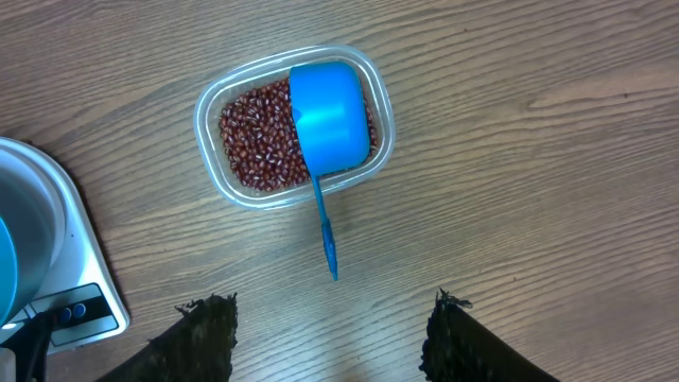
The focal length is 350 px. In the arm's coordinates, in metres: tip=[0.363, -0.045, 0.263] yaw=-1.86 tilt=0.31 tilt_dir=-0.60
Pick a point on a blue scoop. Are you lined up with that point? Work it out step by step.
Blue scoop: at (326, 94)
Going straight down, the gripper lands at: (314, 200)
Offset right in the image ≈ 0.006 m
Offset up in the image ≈ 0.079 m
Image right, in the arm's axes = (cos(yaw), sin(yaw)) = (cos(-1.86), sin(-1.86)) = (-0.285, -0.958)
Image up, in the arm's axes = (-sin(yaw), cos(yaw)) = (0.958, -0.285)
Move = offset right × image right + offset up × image up = 0.006 × (-0.285, -0.958) + 0.079 × (0.958, -0.285) = (0.074, -0.028) m
New position = tip + move = (0.363, -0.045) + (0.074, -0.028) = (0.437, -0.073) m
Length of the move = √(0.074² + (-0.028)²) = 0.079 m
Lined up (within 0.02 m)? 0.079 ≥ 0.02, so no
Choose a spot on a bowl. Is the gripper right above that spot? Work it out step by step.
Bowl: at (265, 70)
Going straight down, the gripper lands at: (314, 200)
Offset right in the image ≈ -0.040 m
Offset up in the image ≈ 0.106 m
Image right, in the arm's axes = (cos(yaw), sin(yaw)) = (cos(-1.86), sin(-1.86)) = (-0.285, -0.958)
Image up, in the arm's axes = (-sin(yaw), cos(yaw)) = (0.958, -0.285)
Move = offset right × image right + offset up × image up = -0.040 × (-0.285, -0.958) + 0.106 × (0.958, -0.285) = (0.113, 0.008) m
New position = tip + move = (0.363, -0.045) + (0.113, 0.008) = (0.476, -0.037) m
Length of the move = √(0.113² + 0.008²) = 0.113 m
Lined up (within 0.02 m)? 0.113 ≥ 0.02, so no
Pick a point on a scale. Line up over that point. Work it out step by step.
Scale: at (76, 293)
Going straight down, the gripper lands at: (314, 200)
Offset right in the image ≈ -0.233 m
Offset up in the image ≈ -0.101 m
Image right, in the arm's axes = (cos(yaw), sin(yaw)) = (cos(-1.86), sin(-1.86)) = (-0.285, -0.958)
Image up, in the arm's axes = (-sin(yaw), cos(yaw)) = (0.958, -0.285)
Move = offset right × image right + offset up × image up = -0.233 × (-0.285, -0.958) + (-0.101) × (0.958, -0.285) = (-0.030, 0.252) m
New position = tip + move = (0.363, -0.045) + (-0.030, 0.252) = (0.333, 0.207) m
Length of the move = √((-0.030)² + 0.252²) = 0.254 m
Lined up already (within 0.02 m)? 0.254 ≥ 0.02, so no
